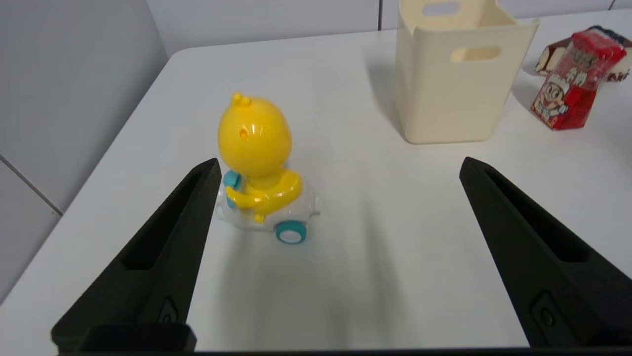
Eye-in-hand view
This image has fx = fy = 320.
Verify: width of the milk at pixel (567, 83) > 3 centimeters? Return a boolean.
true
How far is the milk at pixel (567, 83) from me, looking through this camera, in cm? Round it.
Roughly 32 centimeters.
